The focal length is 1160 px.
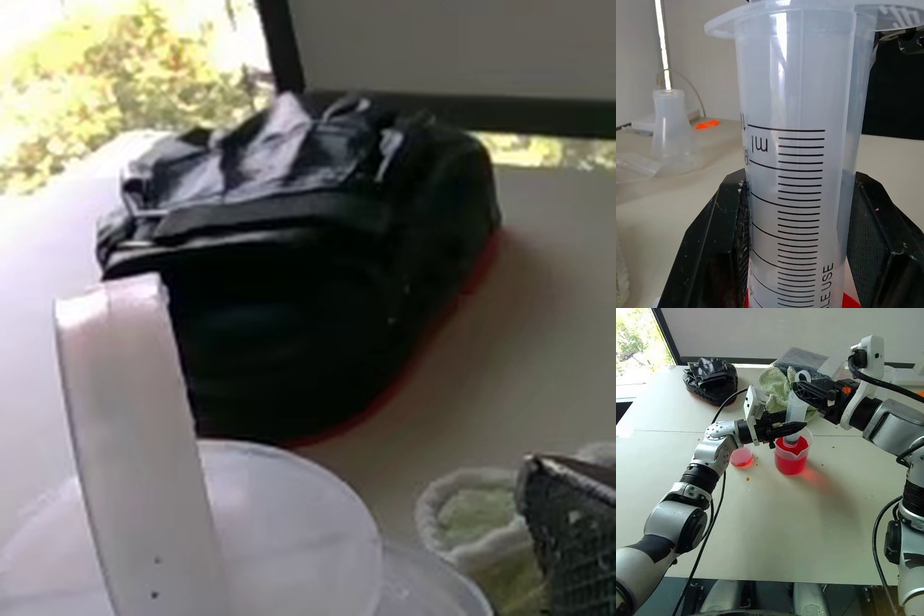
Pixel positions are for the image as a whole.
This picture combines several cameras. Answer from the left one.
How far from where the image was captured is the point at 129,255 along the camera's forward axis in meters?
0.522

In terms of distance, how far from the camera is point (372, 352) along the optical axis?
50.5cm

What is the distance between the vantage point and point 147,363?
0.307ft

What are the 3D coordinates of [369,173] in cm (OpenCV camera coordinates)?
(2.4, -5.8, 54.4)

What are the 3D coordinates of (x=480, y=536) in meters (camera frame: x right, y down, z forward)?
(0.054, 0.074, 0.390)

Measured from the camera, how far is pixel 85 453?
0.304 feet

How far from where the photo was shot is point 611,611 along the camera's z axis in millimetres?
91

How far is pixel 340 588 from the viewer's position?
10.0 centimetres

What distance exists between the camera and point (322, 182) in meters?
0.541

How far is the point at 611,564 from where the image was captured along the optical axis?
0.091 m
